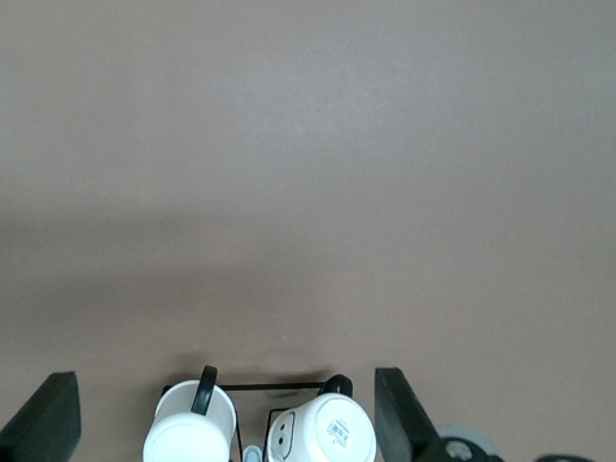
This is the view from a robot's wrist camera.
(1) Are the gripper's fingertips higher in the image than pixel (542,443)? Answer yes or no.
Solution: yes
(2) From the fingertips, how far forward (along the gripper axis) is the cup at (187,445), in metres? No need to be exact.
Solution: 0.31 m
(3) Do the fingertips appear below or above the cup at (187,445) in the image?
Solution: above
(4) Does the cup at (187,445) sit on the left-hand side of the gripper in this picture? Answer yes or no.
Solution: yes
